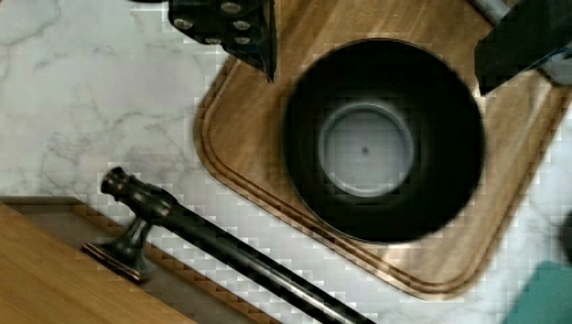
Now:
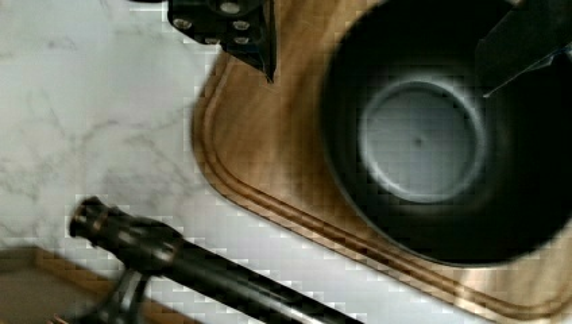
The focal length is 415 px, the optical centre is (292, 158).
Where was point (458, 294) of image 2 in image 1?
[378, 267]
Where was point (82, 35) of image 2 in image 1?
[120, 44]
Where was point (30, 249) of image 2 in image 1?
[68, 198]
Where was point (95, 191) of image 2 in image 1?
[119, 162]
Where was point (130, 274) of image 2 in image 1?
[138, 222]
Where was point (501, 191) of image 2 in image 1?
[419, 194]
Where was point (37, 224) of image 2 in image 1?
[75, 181]
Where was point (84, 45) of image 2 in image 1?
[121, 51]
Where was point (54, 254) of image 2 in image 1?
[86, 204]
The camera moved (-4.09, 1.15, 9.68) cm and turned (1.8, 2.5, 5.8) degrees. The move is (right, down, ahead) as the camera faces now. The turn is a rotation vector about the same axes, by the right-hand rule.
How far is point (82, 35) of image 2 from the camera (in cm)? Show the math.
Match in image 1: (120, 44)
Lens distortion: small
With the camera's turn undone = (120, 44) rotated by (-1.8, -2.5, -5.8) degrees = (90, 75)
Disparity in y = 75 - 35 = 40 px
Pixels from centre = 75 - 158 = -83 px
Depth = (focal length · move down - pixels from centre · move ahead) / disparity = (415 · 1.15 - (-83) · 9.68) / 40 = (477.25 - (-803.44)) / 40 = 1280.69 / 40 = 32.0 cm
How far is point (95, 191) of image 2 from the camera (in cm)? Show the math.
Match in image 1: (119, 162)
Lens distortion: small
With the camera's turn undone = (119, 162) rotated by (-1.8, -2.5, -5.8) degrees = (99, 194)
Disparity in x = 99 - 95 = 4 px, too small to triangulate
Depth by eye ≈ 30.2 cm
